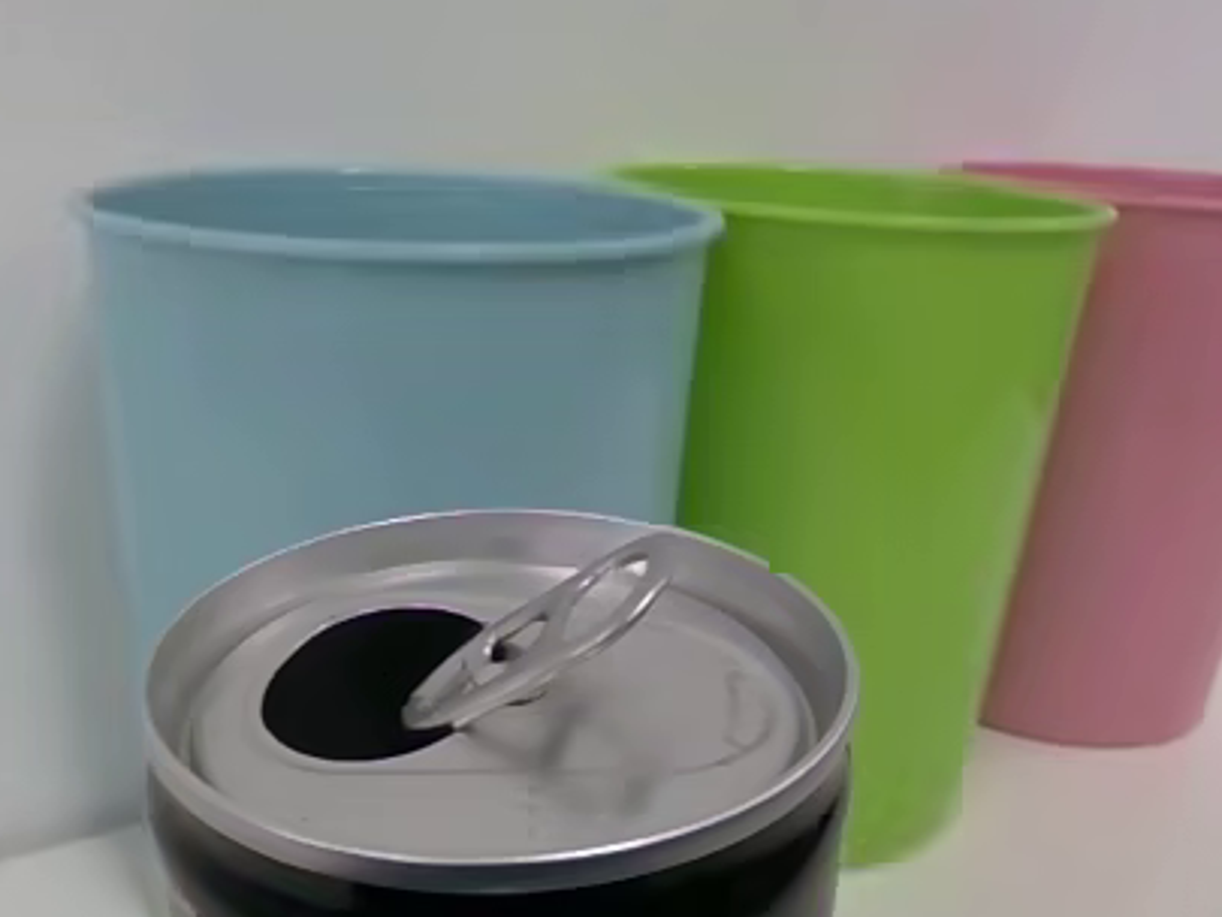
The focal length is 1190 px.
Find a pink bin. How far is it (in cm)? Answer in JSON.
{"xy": [1139, 550], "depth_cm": 46.7}
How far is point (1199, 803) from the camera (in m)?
0.481
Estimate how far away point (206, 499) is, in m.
0.273
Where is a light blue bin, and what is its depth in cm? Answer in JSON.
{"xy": [248, 363], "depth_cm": 25.4}
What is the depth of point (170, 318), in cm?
25.9
